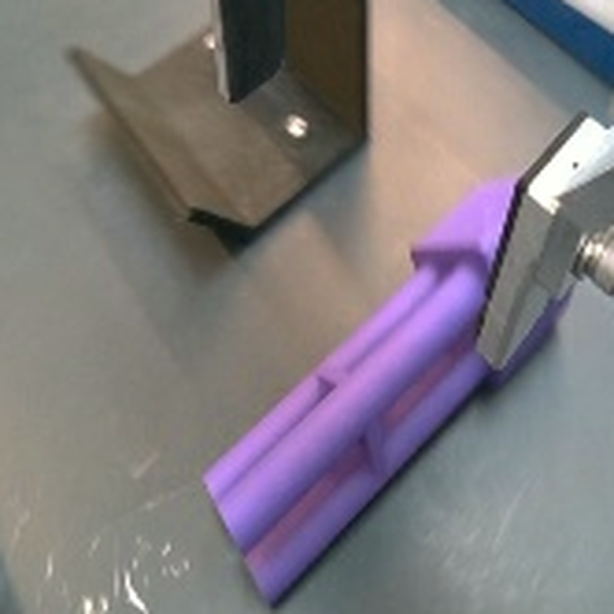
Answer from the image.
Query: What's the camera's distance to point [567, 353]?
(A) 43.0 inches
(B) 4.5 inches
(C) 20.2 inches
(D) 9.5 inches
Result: (D)
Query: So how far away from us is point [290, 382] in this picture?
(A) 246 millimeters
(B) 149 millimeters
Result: (A)
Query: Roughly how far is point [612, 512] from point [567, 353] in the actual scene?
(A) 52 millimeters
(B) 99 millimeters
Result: (A)
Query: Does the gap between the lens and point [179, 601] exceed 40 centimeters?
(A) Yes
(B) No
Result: (B)
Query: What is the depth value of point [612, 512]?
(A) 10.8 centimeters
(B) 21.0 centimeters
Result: (B)
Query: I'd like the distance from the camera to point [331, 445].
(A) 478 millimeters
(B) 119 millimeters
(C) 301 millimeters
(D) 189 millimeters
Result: (D)
